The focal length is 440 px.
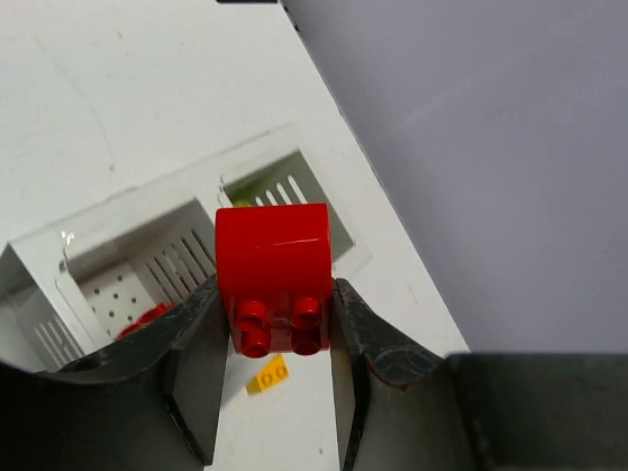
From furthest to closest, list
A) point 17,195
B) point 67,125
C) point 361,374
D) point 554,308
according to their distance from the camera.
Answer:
point 554,308, point 67,125, point 17,195, point 361,374

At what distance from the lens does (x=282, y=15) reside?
555mm

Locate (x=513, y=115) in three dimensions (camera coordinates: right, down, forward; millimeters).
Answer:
(232, -140, 520)

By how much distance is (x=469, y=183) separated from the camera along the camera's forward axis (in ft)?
1.897

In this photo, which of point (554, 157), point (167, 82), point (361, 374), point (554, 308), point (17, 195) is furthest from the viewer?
point (554, 308)

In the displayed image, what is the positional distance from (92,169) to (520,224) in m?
0.489

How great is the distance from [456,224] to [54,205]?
0.486m

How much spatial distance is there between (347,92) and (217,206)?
1.456 feet

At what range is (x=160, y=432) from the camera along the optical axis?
0.071m

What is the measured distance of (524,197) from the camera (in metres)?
0.548

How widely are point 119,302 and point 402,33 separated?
0.468m

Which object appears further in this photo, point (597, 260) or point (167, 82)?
point (597, 260)

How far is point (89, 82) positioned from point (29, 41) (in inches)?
1.89

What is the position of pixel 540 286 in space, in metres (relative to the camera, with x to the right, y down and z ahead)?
(0.292, 0.065, 0.577)

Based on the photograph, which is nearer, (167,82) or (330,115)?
(167,82)

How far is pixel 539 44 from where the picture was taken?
1.579 feet

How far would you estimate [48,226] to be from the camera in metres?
0.172

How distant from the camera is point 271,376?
0.350 metres

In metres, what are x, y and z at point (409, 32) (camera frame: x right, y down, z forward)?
(0.118, -0.252, 0.549)

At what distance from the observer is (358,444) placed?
0.075m

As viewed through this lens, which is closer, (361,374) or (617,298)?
(361,374)

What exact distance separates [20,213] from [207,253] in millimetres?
143

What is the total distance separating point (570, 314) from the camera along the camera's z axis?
1.872 feet
